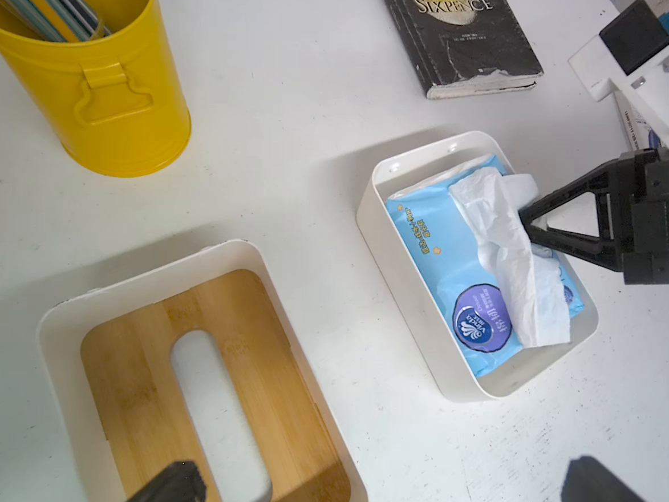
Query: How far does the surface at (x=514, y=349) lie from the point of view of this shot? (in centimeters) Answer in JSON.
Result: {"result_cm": 24.8}
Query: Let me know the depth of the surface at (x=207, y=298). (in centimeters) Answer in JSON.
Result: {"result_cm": 28.3}
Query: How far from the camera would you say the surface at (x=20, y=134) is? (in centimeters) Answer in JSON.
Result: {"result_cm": 31.6}
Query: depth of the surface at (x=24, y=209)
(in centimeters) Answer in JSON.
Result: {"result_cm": 29.7}
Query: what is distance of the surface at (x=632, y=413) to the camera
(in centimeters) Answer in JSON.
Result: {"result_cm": 30.5}
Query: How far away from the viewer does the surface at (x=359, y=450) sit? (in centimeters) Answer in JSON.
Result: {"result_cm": 26.7}
